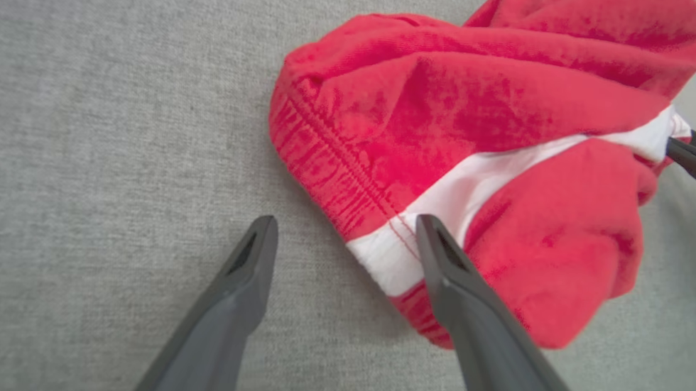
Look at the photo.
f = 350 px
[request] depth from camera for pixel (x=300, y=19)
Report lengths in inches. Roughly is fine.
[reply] 6 inches.
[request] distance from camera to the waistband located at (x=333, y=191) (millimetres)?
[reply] 110 millimetres.
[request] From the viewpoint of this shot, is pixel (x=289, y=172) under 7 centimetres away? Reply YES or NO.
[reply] NO.
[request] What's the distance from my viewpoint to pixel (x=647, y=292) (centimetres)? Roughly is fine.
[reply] 21 centimetres.
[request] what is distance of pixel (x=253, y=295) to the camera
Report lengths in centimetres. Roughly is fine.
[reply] 8 centimetres.
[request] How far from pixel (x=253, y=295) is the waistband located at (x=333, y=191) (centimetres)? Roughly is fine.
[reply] 4 centimetres.
